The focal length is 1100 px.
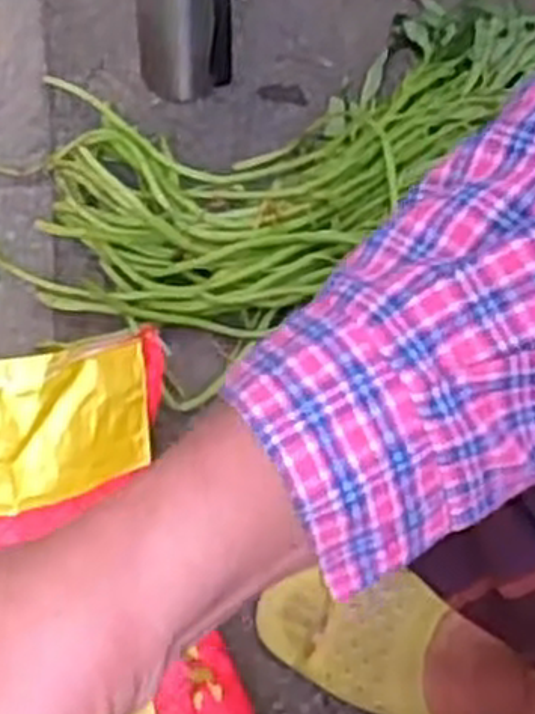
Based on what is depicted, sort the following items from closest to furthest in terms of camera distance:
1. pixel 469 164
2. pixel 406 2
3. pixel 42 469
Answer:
pixel 469 164 → pixel 42 469 → pixel 406 2

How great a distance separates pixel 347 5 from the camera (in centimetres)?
107.4

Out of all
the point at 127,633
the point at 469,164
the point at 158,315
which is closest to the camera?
the point at 127,633

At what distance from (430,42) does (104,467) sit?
531 millimetres

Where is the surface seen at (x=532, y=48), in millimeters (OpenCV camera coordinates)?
(241, -281, 1013)

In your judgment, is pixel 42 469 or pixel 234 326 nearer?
pixel 42 469

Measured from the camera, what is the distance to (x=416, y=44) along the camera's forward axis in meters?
1.035

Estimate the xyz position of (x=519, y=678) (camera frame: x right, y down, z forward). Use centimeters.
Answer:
(15.0, 19.3, 70.7)

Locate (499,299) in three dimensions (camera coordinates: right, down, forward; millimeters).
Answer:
(62, -16, 303)

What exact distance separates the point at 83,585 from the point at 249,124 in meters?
0.780

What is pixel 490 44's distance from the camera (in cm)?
101.2

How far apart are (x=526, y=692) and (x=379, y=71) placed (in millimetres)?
573

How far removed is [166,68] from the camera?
0.976 meters

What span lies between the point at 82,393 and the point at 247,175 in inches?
10.25

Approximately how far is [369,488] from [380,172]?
0.649m

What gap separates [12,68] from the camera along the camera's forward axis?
3.331 ft

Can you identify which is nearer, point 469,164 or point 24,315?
point 469,164

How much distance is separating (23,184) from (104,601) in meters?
0.730

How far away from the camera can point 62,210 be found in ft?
2.984

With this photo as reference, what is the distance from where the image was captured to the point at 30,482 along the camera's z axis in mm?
782

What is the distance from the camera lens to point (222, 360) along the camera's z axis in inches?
34.84

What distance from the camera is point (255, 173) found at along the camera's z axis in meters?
0.929

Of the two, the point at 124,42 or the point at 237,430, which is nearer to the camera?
the point at 237,430
